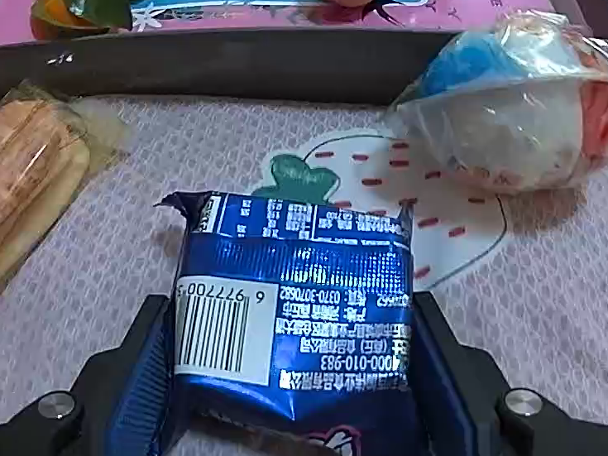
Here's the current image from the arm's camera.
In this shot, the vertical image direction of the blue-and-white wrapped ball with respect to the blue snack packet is up.
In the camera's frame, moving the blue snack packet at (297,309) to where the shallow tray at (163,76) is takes 0.046m to the left, 0.061m up and 0.072m forward.
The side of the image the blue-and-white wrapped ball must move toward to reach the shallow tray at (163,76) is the left.
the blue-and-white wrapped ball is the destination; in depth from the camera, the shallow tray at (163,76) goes closer
